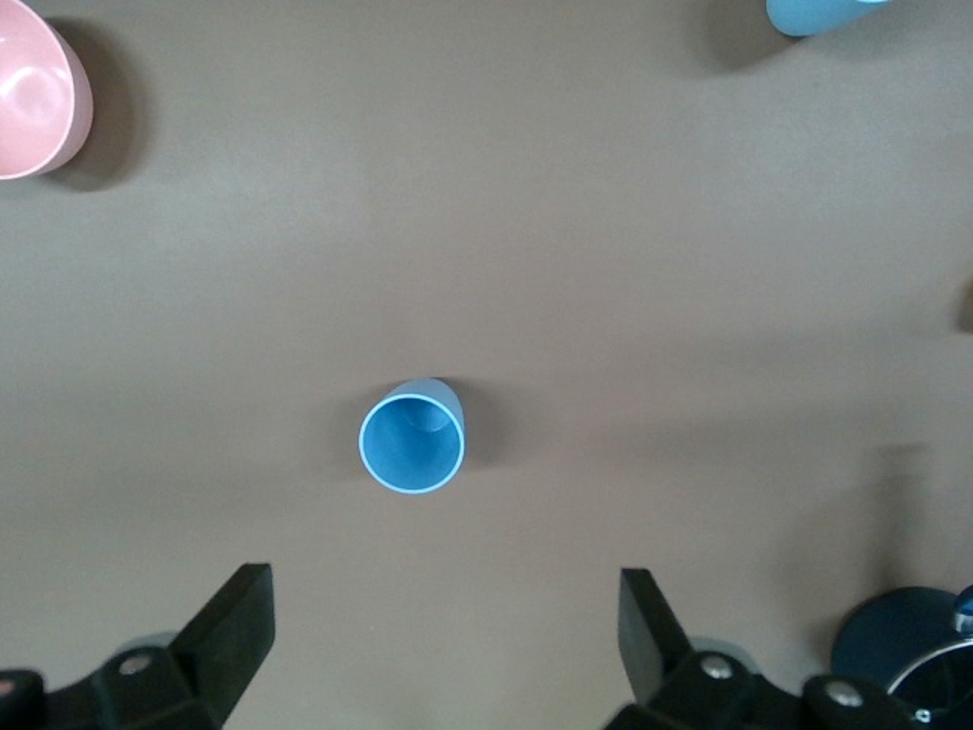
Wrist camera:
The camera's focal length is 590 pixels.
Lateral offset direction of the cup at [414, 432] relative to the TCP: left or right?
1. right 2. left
2
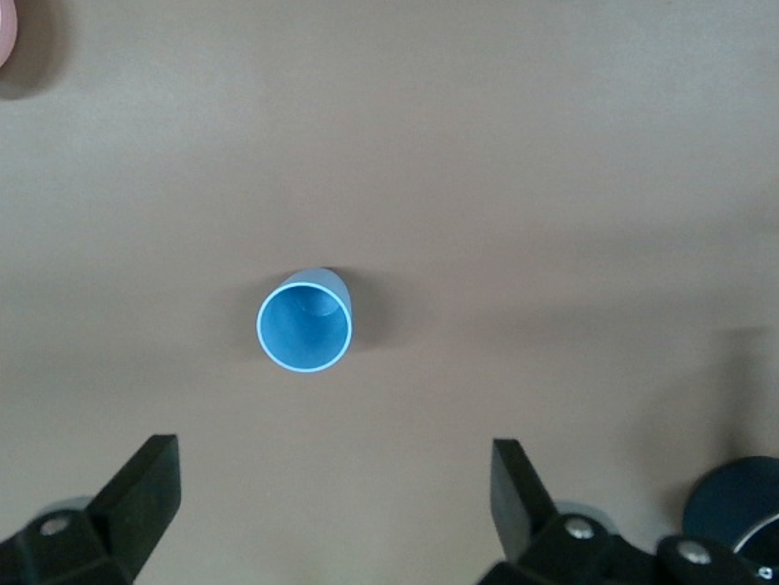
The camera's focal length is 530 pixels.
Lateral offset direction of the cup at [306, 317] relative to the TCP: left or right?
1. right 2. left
2
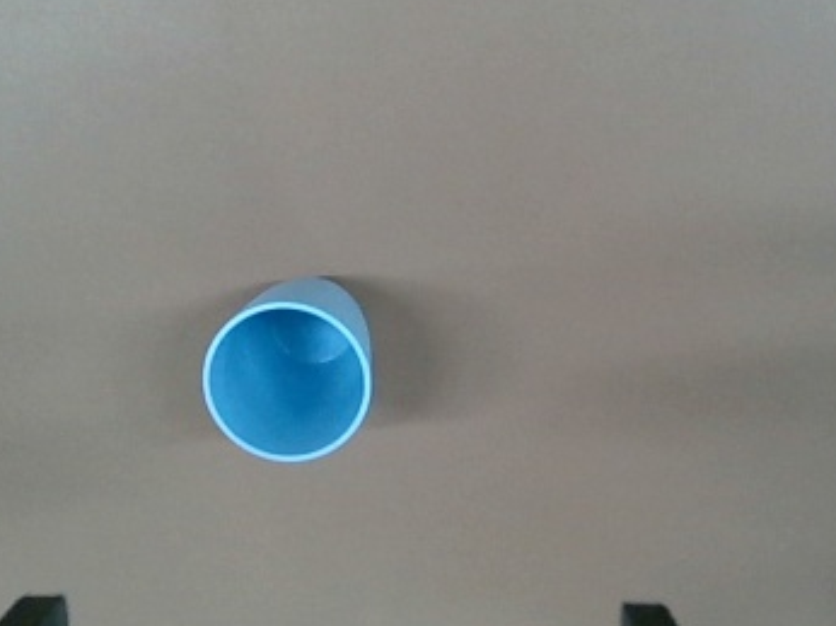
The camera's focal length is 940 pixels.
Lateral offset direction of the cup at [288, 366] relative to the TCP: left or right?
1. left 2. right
1
